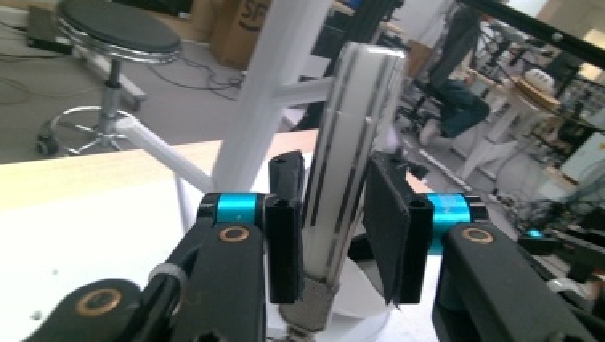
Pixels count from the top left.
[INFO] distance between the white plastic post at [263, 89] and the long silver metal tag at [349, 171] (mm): 57
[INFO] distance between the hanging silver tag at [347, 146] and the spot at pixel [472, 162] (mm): 2766
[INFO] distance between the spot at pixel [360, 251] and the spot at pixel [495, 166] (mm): 3058
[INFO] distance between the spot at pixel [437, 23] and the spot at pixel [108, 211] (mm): 4229
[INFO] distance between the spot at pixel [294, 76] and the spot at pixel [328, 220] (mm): 64
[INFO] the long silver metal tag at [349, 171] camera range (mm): 96
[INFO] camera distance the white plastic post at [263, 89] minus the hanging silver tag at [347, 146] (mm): 40
